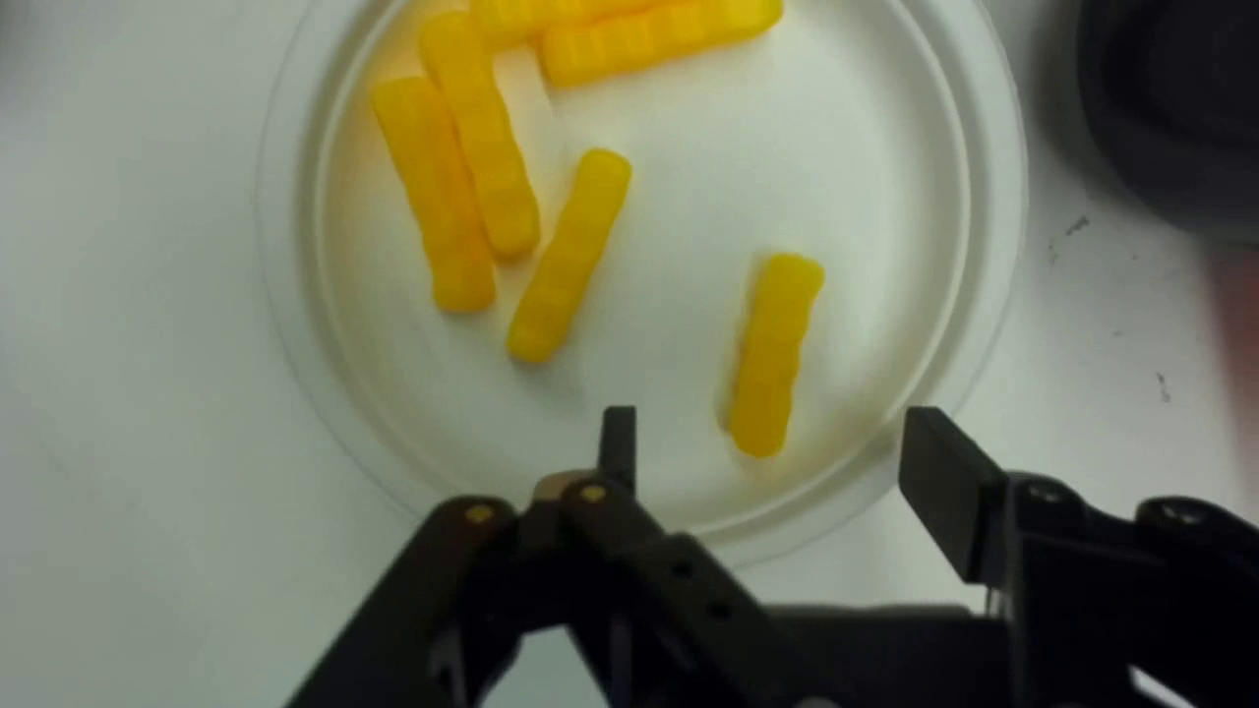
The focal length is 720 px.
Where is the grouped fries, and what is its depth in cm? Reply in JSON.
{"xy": [569, 257], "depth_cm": 16.8}
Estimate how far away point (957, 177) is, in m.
0.17
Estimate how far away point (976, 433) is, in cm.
20.7
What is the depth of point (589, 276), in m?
0.17
